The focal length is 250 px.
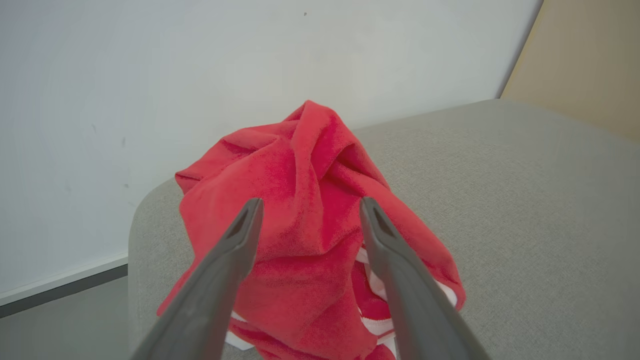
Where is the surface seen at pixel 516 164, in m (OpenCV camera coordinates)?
(0.296, -0.053, 0.358)

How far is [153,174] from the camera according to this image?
19.13 inches

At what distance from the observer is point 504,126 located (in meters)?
0.46

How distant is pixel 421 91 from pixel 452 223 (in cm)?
50.7

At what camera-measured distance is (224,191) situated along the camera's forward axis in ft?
0.45

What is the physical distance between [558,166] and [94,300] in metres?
0.94

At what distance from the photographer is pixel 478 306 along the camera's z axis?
7.72 inches

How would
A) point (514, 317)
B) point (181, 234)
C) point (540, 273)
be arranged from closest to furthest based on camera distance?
point (514, 317), point (540, 273), point (181, 234)

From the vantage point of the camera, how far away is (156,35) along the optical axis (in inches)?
14.16

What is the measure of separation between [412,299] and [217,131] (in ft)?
1.68

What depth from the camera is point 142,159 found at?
460mm

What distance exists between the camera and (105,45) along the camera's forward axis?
34.0cm

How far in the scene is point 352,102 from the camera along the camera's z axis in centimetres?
57.7

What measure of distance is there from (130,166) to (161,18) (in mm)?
270

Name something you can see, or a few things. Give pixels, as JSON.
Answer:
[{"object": "clothing", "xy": [299, 165]}]

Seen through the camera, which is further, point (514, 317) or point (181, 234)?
point (181, 234)

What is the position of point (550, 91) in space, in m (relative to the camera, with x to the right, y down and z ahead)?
(0.638, -0.301, 0.642)

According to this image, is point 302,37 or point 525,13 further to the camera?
point 525,13
